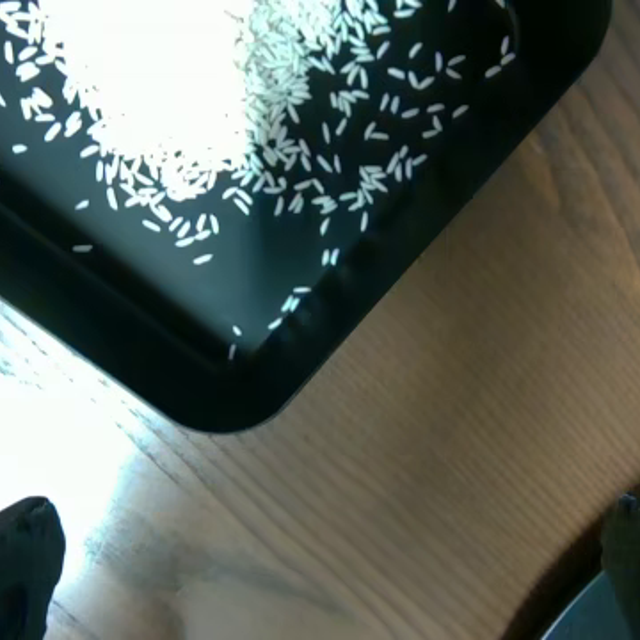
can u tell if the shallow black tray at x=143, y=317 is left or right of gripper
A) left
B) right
A)
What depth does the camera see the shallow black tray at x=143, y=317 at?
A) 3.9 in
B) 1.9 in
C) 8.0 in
C)
